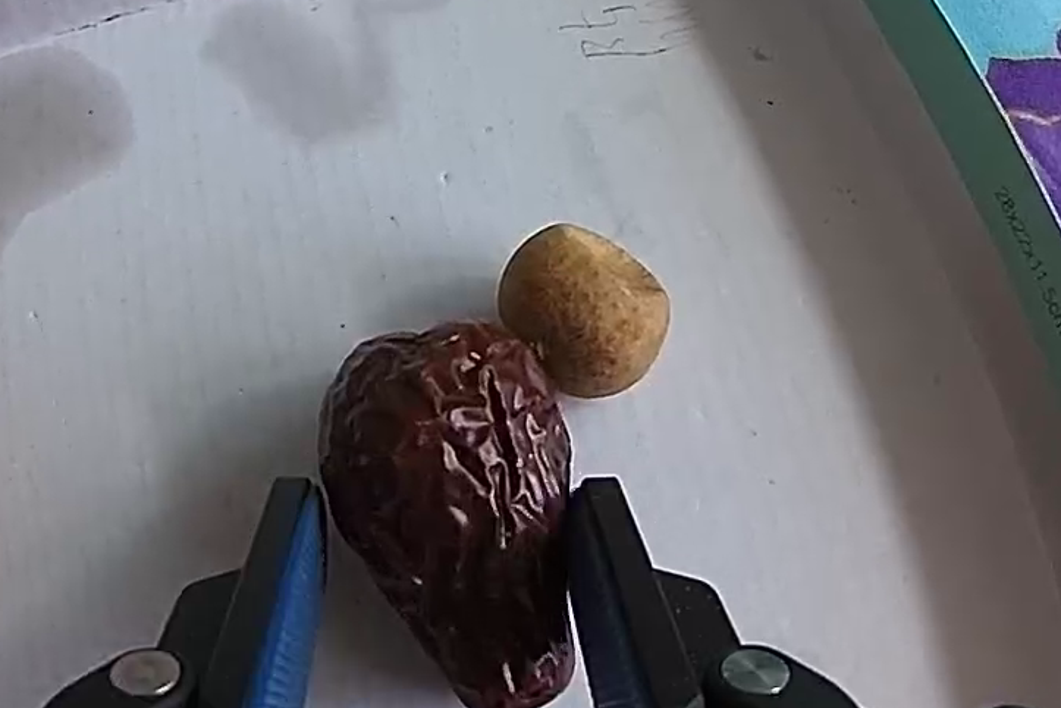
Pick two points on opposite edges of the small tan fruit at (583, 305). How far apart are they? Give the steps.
True span ~ 2.7 cm
Opposite edges: (527, 239), (644, 377)
Span in pixels = sqrt((644 - 527)**2 + (377 - 239)**2) = 181 px
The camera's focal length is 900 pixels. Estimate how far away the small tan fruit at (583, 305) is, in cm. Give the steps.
Distance from the camera = focal length * true span / span in pixels = 900 * 2.7 / 181 = 13.4 cm
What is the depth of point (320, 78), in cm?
17.2
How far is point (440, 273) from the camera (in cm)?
15.3
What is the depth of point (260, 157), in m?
0.165
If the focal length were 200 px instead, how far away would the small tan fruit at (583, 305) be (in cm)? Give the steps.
Distance from the camera = focal length * true span / span in pixels = 200 * 2.7 / 181 = 3.0 cm
